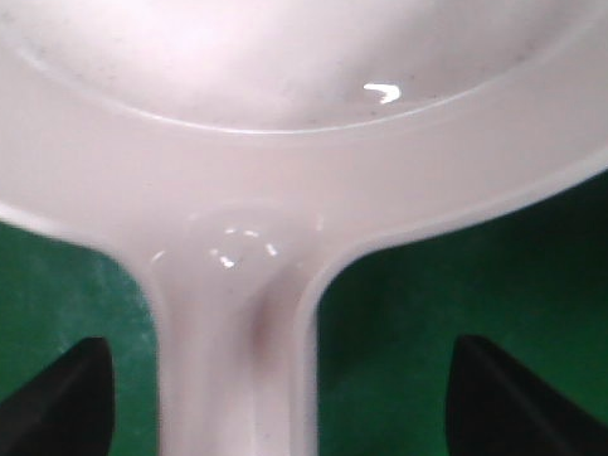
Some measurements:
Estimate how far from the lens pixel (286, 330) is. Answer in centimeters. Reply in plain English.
Looks like 11.4 centimeters.
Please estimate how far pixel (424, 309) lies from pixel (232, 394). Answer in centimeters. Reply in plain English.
~8.4 centimeters
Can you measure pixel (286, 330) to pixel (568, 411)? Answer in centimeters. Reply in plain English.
It's about 4.8 centimeters.
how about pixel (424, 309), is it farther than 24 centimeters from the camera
no
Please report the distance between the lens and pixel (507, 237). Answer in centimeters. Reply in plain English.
17.3 centimeters from the camera.
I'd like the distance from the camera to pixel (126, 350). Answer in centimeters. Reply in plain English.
20.3 centimeters from the camera.
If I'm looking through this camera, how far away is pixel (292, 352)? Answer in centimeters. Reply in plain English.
Around 11.4 centimeters.
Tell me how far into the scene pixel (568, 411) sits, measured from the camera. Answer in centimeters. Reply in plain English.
Looks like 9.0 centimeters.
